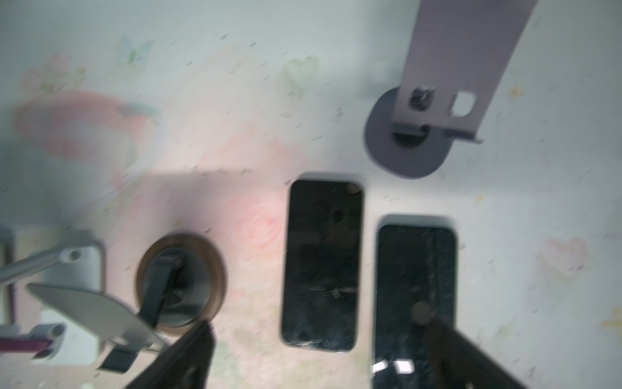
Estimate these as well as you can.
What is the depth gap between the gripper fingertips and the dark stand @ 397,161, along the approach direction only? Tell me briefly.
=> Roughly 148mm.
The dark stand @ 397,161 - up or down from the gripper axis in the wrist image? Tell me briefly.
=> Move the hand up.
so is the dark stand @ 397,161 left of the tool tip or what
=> No.
